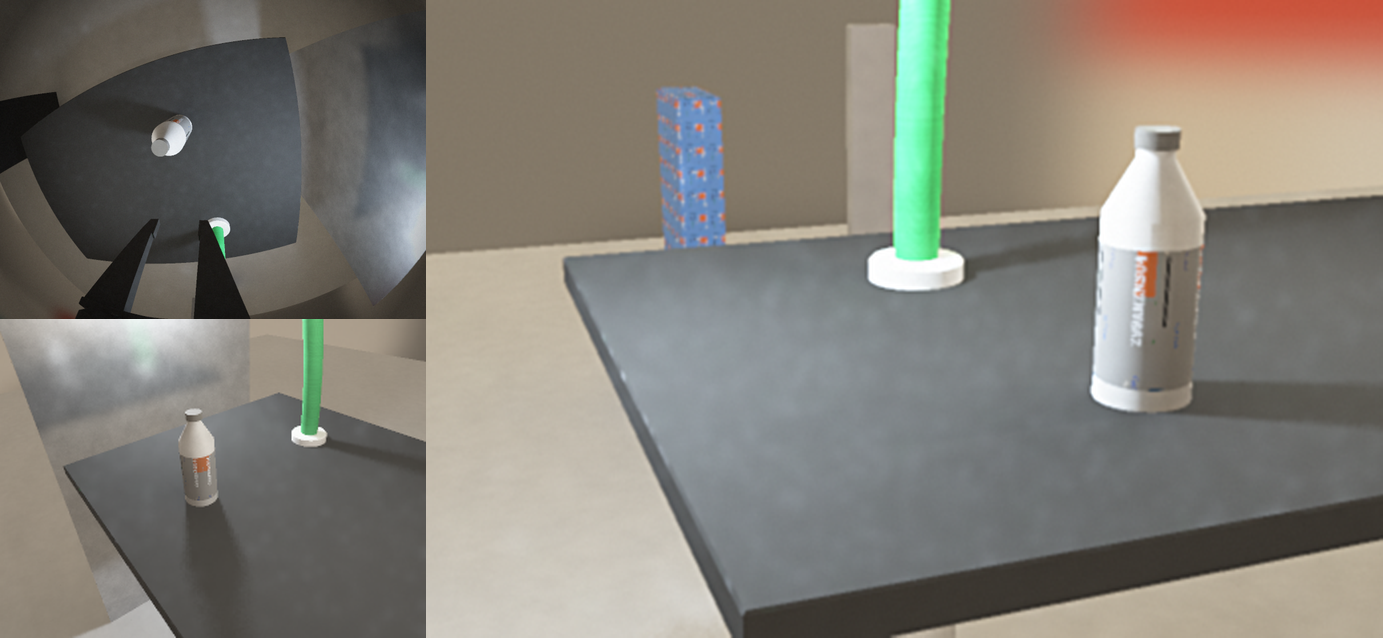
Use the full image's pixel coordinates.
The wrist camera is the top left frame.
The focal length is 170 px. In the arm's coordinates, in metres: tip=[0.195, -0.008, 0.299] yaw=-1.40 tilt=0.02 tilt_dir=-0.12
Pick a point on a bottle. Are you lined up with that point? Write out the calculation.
Bottle: pixel (171, 136)
Where the gripper would land: (202, 132)
Gap right in the picture ≈ -0.047 m
Gap up in the picture ≈ 0.028 m, ignoring height (the point only appears below the landing spot because of the viewpoint)
Picture right, in the arm's axes = (cos(yaw), sin(yaw)) = (cos(-1.40), sin(-1.40)) = (0.170, -0.985)
Picture up, in the arm's axes = (-sin(yaw), cos(yaw)) = (0.985, 0.170)
Move = gap right × picture right + gap up × picture up = -0.047 × (0.170, -0.985) + 0.028 × (0.985, 0.170) = (0.020, 0.051) m
New position = tip + move = (0.195, -0.008) + (0.020, 0.051) = (0.215, 0.043) m
Distance to move = √(0.020² + 0.051²) = 0.055 m
Lined up (within 0.02 m)? 0.055 ≥ 0.02, so no
